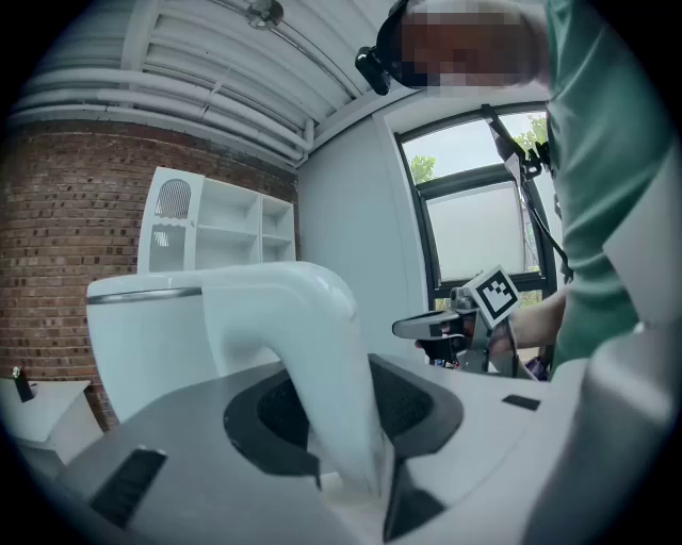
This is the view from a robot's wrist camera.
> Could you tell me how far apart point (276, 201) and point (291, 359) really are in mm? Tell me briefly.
The segment joining point (276, 201) and point (291, 359) has a length of 1359 millimeters.
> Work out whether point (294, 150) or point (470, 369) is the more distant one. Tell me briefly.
Comparing point (470, 369) and point (294, 150), the more distant object is point (294, 150).
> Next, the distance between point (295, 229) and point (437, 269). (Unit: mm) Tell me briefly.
The 3D distance between point (295, 229) and point (437, 269) comes to 1426 millimeters.
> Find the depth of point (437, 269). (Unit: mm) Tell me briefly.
The depth of point (437, 269) is 1136 millimeters.
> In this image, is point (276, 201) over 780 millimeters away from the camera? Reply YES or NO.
YES
